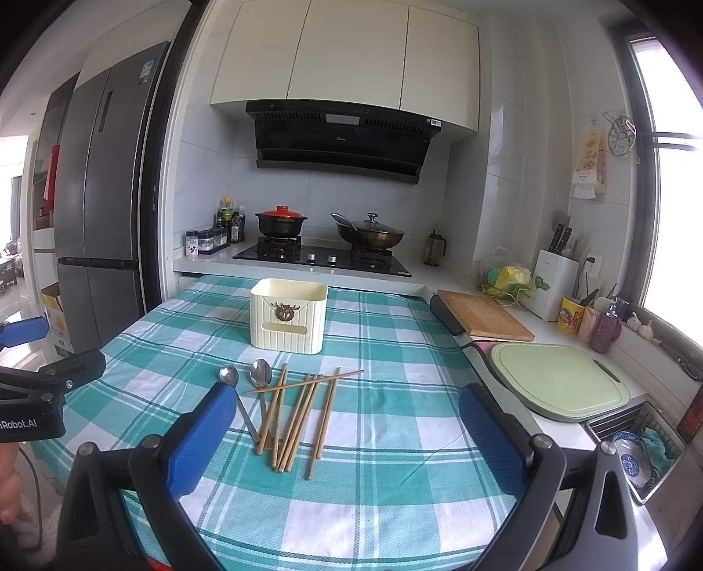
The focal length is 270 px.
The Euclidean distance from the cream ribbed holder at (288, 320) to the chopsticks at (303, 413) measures 206 mm.
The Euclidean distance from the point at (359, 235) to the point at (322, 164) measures 503 mm.
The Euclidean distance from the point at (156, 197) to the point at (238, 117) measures 737 mm.
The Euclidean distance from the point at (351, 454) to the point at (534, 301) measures 908 mm.
